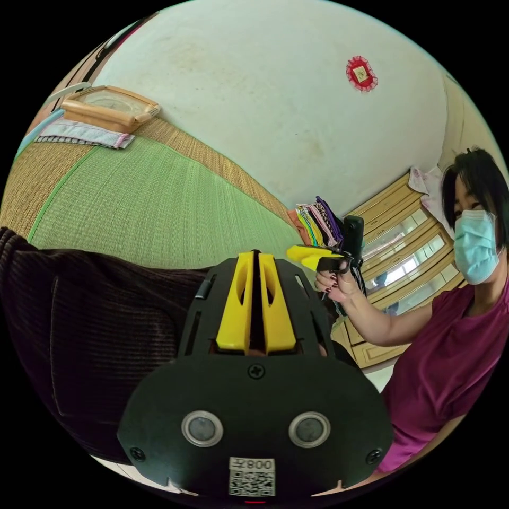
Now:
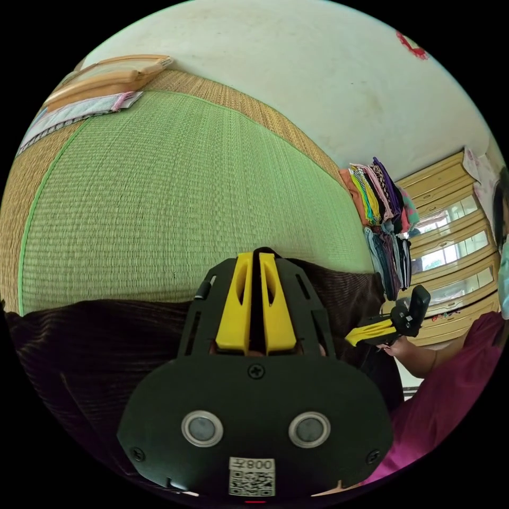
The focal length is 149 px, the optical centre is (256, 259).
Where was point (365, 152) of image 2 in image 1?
[308, 193]
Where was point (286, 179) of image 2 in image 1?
[229, 214]
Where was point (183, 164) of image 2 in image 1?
[156, 197]
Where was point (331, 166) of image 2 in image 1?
[278, 207]
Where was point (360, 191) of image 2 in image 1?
[306, 226]
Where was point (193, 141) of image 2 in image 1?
[164, 183]
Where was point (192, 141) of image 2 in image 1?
[163, 183]
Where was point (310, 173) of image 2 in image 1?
[254, 211]
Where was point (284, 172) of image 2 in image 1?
[229, 210]
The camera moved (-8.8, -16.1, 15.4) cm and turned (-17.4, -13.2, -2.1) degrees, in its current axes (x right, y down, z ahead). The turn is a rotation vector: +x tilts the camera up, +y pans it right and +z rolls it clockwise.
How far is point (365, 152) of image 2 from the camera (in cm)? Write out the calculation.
In image 1: (308, 193)
Lens distortion: too large to triangulate
Depth ≈ 131.3 cm
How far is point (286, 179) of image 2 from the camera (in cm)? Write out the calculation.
In image 1: (229, 214)
Lens distortion: too large to triangulate
Depth ≈ 59.5 cm
